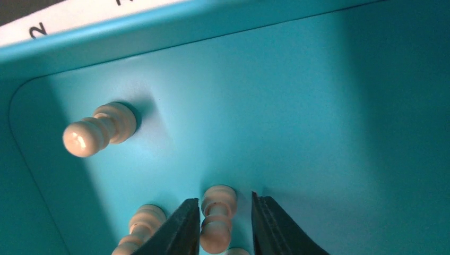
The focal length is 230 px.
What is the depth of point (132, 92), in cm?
9.1
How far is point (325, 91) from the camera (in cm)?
8.7
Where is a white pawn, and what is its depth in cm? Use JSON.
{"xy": [89, 134], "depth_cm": 7.0}
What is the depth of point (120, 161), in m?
0.10
